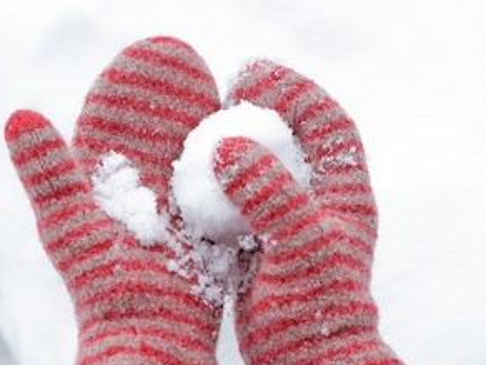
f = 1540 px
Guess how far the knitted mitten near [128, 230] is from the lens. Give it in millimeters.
1105
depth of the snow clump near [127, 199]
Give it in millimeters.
1120
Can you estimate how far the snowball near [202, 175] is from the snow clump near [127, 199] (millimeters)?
58
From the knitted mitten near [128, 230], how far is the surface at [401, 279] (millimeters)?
242
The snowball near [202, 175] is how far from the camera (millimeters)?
1110
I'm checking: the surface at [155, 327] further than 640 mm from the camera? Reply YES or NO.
YES.
